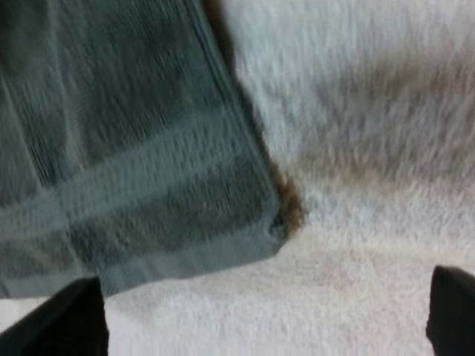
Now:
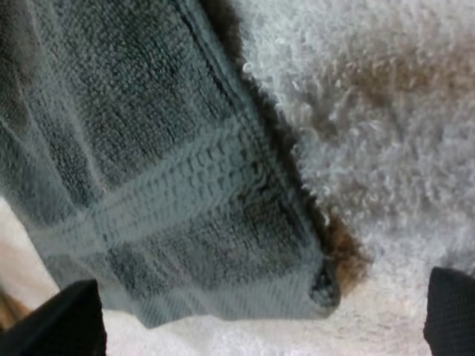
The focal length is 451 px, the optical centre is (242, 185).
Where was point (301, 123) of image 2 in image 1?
[272, 113]
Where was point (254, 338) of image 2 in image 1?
[202, 297]
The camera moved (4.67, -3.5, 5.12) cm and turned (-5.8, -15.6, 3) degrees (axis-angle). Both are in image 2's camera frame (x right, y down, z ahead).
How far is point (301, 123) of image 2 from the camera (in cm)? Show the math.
Same point in image 1: (272, 113)
Lens distortion: small
Without the rotation = (272, 113) rotated by (5.8, 15.6, -3) degrees = (398, 54)
Shift in x = 398 - 301 = 97 px
Pixels from centre = 398 - 242 = 156 px
Depth = (focal length * move right - pixels from centre * move ahead) / shift = (451 * 4.67 - 156 * 5.12) / 97 = (2106.17 - 798.72) / 97 = 1307.45 / 97 = 13.5 cm
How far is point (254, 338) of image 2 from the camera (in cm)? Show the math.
Same point in image 1: (202, 297)
Lens distortion: small
Without the rotation = (202, 297) rotated by (5.8, 15.6, -3) degrees = (330, 249)
Shift in y = 249 - 338 = -89 px
Pixels from centre = 249 - 185 = 64 px
Depth = (focal length * move down - pixels from centre * move ahead) / shift = (451 * (-3.5) - 64 * 5.12) / (-89) = (-1578.5 - 327.68) / (-89) = -1906.18 / (-89) = 21.4 cm
